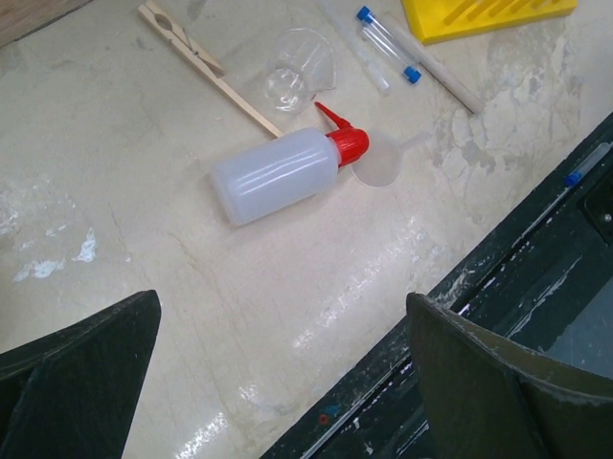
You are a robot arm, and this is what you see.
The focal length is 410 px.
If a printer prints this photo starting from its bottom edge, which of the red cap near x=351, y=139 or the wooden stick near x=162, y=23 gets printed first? The red cap
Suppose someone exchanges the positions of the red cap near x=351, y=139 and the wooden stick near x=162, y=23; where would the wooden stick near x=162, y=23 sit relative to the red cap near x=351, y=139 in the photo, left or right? Right
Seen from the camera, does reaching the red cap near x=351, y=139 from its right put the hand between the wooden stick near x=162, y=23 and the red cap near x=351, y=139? No
